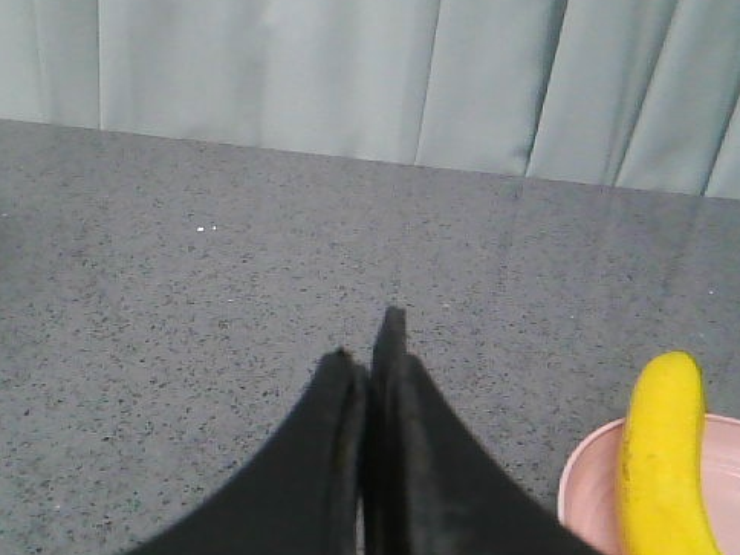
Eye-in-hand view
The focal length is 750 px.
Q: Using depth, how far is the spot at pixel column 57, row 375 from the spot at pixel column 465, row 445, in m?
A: 0.397 m.
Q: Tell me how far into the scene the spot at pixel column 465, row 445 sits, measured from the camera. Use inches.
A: 3.6 in.
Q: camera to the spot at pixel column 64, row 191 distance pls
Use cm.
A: 62.7 cm.
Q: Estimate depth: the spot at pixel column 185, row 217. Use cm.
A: 61.1 cm.
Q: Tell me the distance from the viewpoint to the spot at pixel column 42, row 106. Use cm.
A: 73.6 cm.
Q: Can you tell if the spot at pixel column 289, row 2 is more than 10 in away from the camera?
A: Yes.
